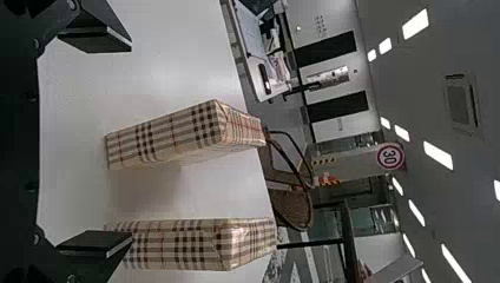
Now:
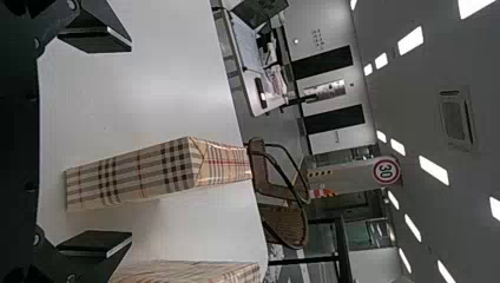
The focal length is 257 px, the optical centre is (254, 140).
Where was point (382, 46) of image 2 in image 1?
[387, 31]
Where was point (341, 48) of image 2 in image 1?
[344, 34]
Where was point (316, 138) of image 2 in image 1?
[320, 126]
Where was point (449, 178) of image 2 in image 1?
[453, 163]
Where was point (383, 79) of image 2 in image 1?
[387, 65]
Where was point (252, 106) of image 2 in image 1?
[257, 92]
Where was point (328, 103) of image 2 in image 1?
[331, 90]
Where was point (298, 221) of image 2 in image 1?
[303, 204]
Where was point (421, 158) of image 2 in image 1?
[426, 144]
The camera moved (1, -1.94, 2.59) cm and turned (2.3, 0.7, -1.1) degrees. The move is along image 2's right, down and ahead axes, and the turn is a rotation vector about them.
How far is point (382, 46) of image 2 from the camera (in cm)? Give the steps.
Match in image 1: (387, 31)
Lens distortion: small
Corrected for the turn = (387, 31) rotated by (-2.3, -0.7, 1.1) degrees = (383, 46)
Shift in x = 383 - 382 = 1 px, too small to triangulate
Depth: about 631.7 cm
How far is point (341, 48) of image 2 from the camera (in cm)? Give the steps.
Match in image 1: (344, 34)
Lens distortion: small
Corrected for the turn = (344, 34) rotated by (-2.3, -0.7, 1.1) degrees = (341, 48)
Shift in x = 341 - 341 = 0 px, too small to triangulate
Depth: about 917.3 cm
